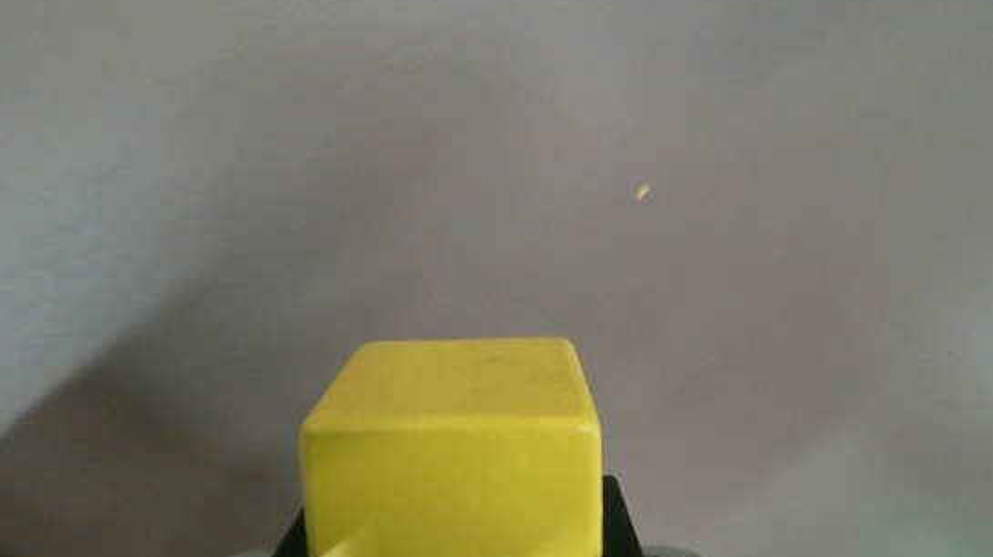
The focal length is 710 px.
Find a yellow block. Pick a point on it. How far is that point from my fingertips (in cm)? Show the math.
Where the fingertips would meet: at (468, 508), depth ≈ 16.4 cm
Yellow block: at (450, 457), depth ≈ 11.2 cm
Ahead = object depth − fingertip depth = 11.2 − 16.4 = -5.2 cm
Right of the fingertips ≈ 0.1 cm
Down from the fingertips ≈ -2.7 cm
Total distance = √(ahead² + right² + down²) = √((-5.2)² + 0.1² + (-2.7)²) = 5.9 cm
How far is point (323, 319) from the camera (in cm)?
35.4
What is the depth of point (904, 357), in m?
0.420
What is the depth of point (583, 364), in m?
0.387
